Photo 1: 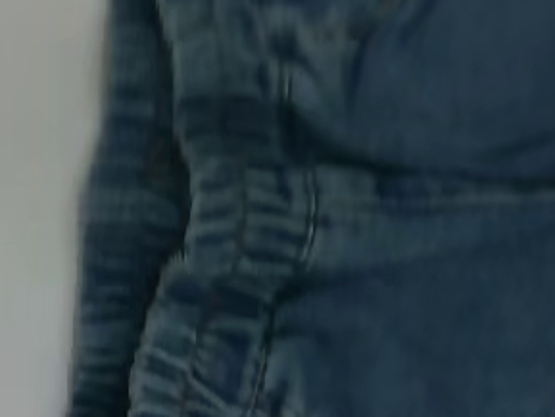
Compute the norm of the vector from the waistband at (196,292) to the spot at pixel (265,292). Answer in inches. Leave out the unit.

1.0

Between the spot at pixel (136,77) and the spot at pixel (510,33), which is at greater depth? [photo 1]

spot at pixel (510,33)

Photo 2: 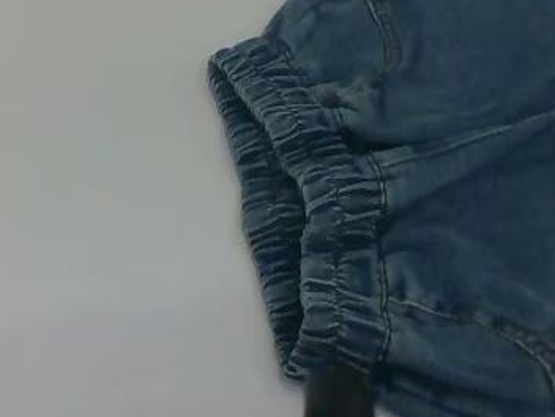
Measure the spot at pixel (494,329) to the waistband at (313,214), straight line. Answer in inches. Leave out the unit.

4.3

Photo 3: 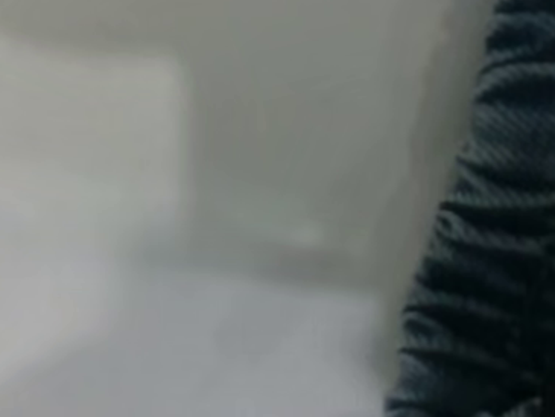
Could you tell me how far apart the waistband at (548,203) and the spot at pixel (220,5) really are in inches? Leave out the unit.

2.1

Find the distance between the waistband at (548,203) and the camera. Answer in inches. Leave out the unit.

5.0

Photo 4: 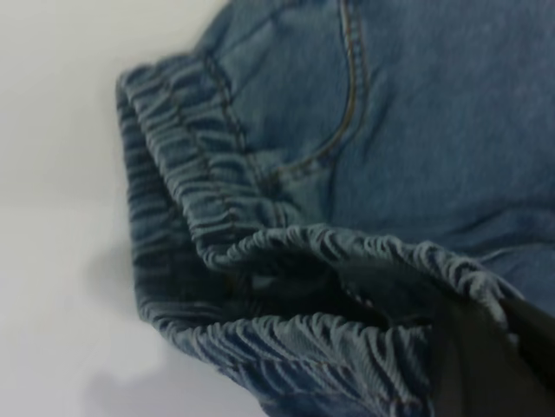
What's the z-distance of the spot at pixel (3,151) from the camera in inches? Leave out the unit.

9.6

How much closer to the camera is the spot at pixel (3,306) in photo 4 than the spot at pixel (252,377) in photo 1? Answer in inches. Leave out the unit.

5.9

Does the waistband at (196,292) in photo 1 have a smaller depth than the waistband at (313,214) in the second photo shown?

Yes

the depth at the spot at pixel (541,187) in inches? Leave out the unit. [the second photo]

21.2

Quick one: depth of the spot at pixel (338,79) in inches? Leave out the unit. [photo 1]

17.1

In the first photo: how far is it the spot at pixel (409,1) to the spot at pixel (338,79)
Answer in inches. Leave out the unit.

2.2

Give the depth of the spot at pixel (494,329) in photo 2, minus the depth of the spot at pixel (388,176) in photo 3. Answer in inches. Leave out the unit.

13.6

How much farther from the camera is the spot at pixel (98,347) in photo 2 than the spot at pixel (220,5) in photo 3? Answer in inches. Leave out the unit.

14.1

